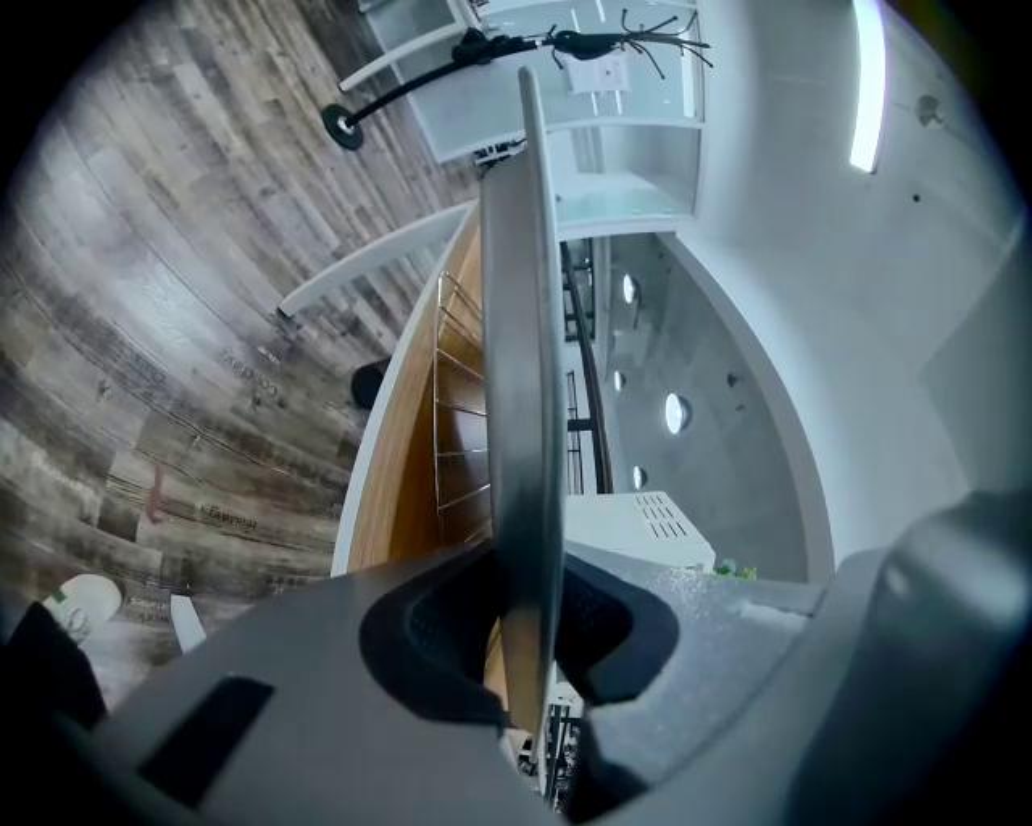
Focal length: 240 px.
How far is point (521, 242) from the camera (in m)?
0.06
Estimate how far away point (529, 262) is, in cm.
6.1
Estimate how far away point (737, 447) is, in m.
2.55
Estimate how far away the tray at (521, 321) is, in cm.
6.9
